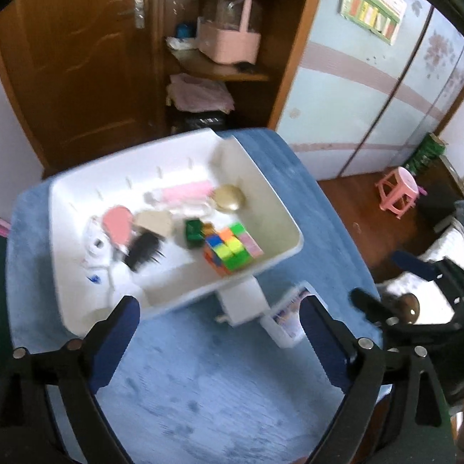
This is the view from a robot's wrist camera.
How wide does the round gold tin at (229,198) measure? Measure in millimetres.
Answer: 54
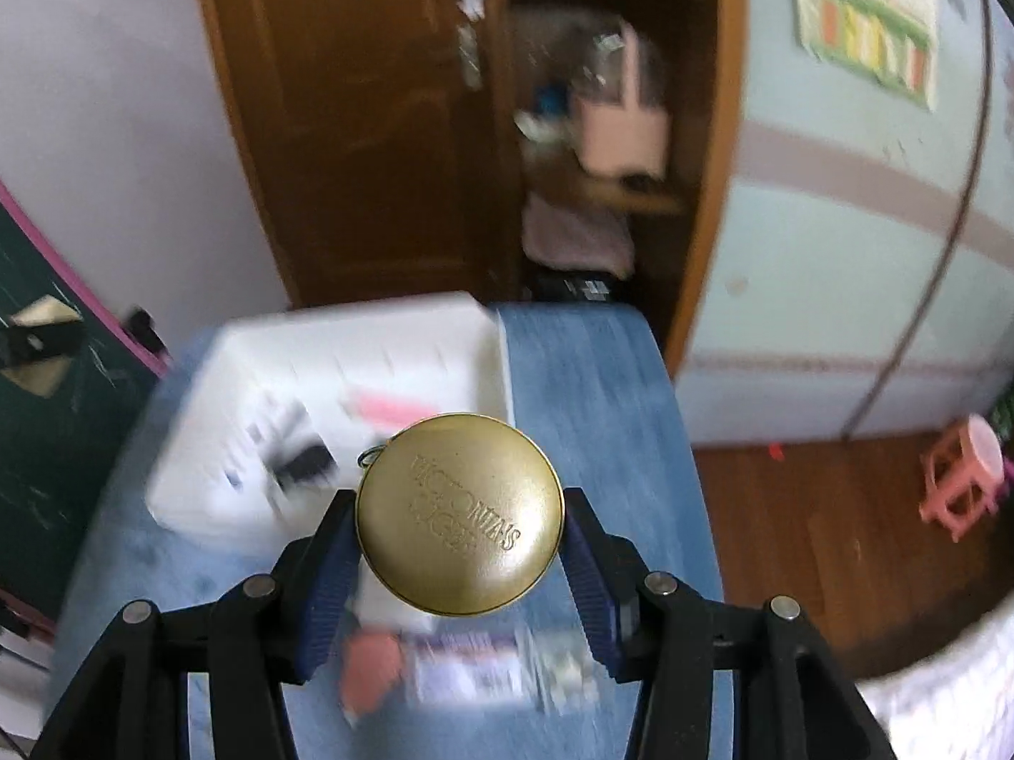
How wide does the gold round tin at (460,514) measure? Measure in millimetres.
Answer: 51
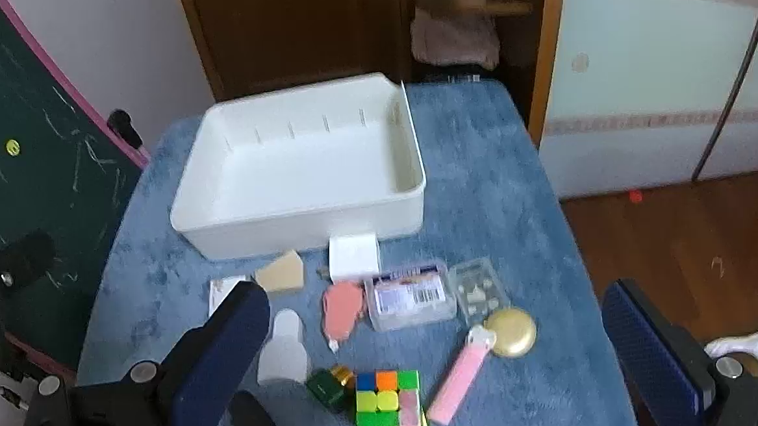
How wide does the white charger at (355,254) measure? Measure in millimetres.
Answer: 57
